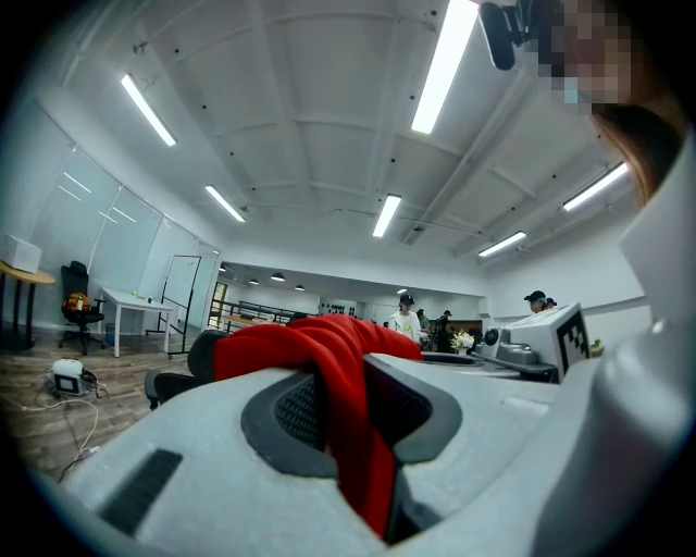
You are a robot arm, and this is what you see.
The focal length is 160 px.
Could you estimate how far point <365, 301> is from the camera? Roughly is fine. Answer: around 541 cm
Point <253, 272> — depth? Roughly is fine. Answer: around 554 cm
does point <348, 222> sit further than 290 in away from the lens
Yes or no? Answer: no
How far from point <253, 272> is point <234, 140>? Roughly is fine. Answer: around 436 cm
